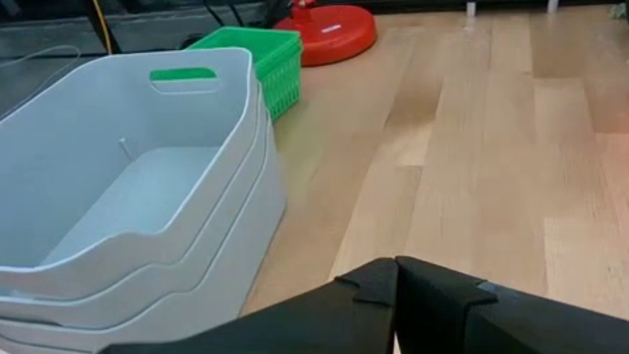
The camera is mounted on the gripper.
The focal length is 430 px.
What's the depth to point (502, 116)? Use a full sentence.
Measured from the camera, point (502, 116) is 42.1 centimeters away.
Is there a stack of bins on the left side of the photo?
Yes, a stack of bins is on the left.
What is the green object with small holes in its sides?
A plastic basket
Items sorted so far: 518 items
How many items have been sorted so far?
518 items
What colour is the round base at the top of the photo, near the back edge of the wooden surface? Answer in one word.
Red
